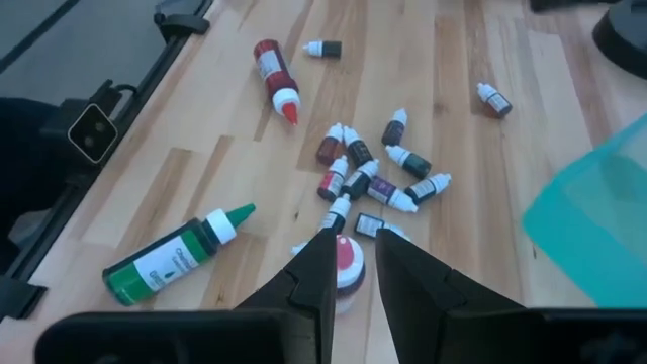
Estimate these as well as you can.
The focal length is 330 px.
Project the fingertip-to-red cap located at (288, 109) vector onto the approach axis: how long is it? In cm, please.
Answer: 24.8
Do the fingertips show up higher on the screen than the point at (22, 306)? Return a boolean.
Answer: True
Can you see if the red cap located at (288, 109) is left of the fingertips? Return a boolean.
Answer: True
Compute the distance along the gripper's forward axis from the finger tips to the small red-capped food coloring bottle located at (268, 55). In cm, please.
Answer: 29.4
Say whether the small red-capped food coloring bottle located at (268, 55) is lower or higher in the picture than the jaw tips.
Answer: Higher
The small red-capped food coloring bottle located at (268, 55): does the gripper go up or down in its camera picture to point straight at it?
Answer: up
